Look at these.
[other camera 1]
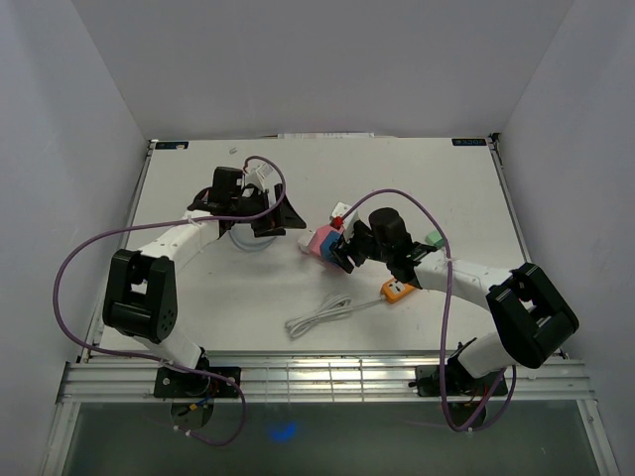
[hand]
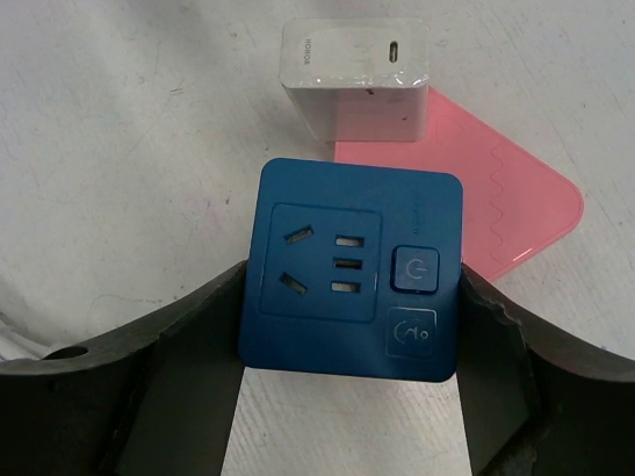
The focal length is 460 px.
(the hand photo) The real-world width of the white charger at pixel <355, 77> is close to 5.4 centimetres.
